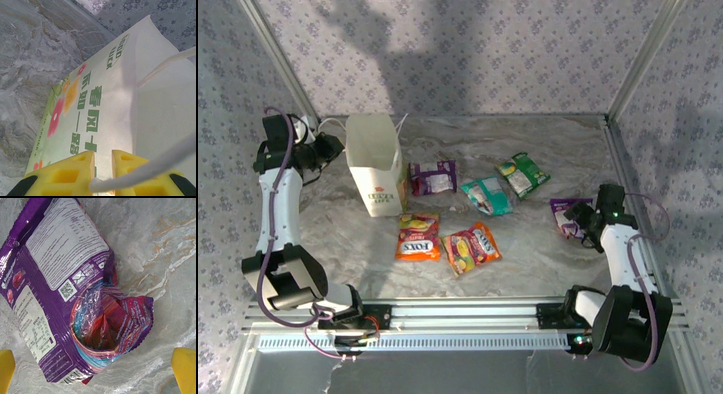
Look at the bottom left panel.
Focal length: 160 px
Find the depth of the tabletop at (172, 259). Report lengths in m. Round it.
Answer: 0.14 m
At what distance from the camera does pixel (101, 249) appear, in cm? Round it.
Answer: 11 cm
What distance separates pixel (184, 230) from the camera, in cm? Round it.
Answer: 13 cm
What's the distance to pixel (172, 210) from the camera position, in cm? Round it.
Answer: 13 cm
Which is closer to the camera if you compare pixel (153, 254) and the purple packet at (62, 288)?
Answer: The purple packet at (62, 288)
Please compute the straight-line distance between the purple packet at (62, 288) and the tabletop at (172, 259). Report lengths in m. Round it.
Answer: 0.10 m
